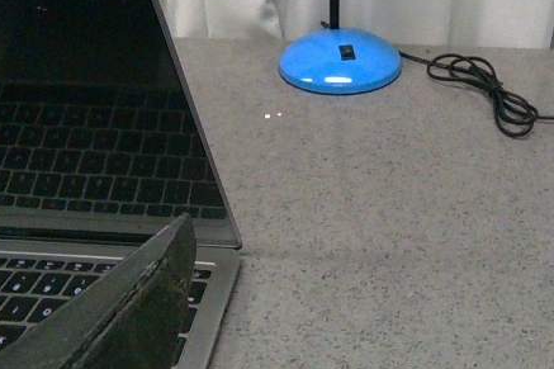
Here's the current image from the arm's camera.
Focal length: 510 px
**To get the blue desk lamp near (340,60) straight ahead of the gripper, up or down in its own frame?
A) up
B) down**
B

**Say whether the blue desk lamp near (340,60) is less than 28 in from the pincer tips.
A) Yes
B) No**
A

